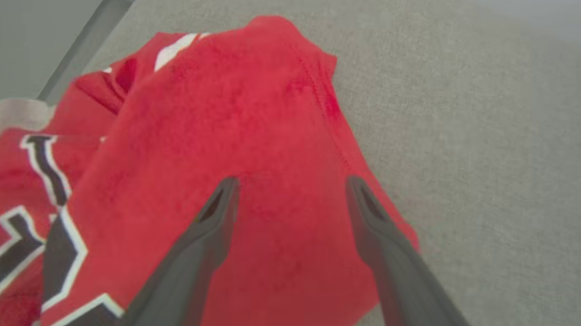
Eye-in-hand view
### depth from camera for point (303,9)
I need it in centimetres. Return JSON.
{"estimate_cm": 25.2}

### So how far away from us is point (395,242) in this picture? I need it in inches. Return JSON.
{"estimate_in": 2.9}

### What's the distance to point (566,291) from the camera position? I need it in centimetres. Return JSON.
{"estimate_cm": 16.7}

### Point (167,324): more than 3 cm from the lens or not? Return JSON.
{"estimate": true}

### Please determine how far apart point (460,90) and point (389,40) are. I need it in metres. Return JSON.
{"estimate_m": 0.077}

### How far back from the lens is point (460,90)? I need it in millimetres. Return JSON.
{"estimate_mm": 224}

